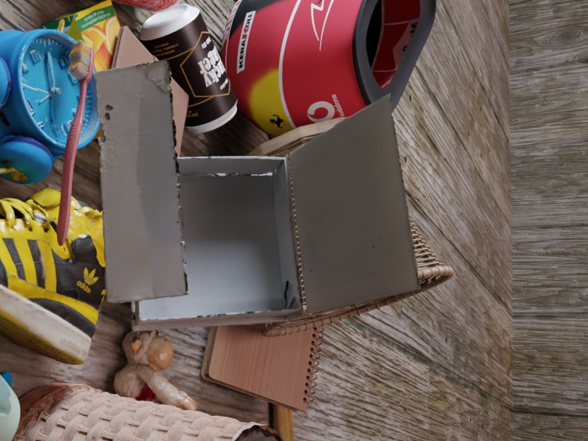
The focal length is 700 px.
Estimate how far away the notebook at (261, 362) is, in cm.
88.8
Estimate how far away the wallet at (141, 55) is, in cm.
68.7
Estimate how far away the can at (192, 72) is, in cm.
77.3
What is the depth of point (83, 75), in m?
0.539
